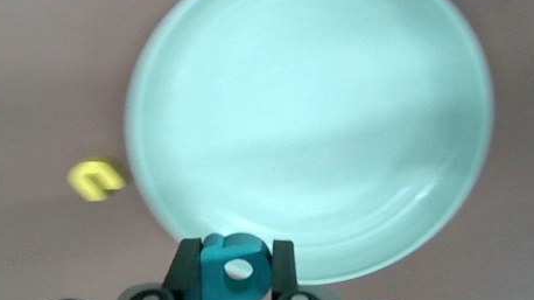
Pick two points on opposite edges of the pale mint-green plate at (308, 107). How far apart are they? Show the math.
Actual size ≈ 19.6 cm
Opposite edges: (145, 51), (479, 169)
Size in the image = √((479 − 145)² + (169 − 51)²) = 354 px
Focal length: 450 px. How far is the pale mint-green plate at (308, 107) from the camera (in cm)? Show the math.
Distance = focal length × actual size / size in the image = 450 × 19.6 / 354 = 24.9 cm
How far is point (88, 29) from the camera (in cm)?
25.1
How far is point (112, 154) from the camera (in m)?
0.275
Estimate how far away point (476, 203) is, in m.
0.295
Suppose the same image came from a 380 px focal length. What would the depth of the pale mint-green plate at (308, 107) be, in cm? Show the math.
Distance = focal length × actual size / size in the image = 380 × 19.6 / 354 = 21.0 cm
